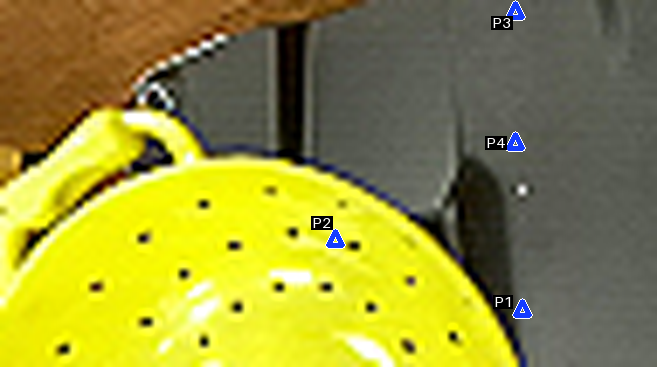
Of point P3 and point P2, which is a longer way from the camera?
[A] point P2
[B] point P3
[B]
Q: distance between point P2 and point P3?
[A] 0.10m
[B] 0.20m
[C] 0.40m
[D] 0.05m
[C]
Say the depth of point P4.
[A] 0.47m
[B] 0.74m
[A]
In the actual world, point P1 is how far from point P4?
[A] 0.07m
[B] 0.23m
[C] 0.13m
[C]
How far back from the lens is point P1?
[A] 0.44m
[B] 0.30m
[A]
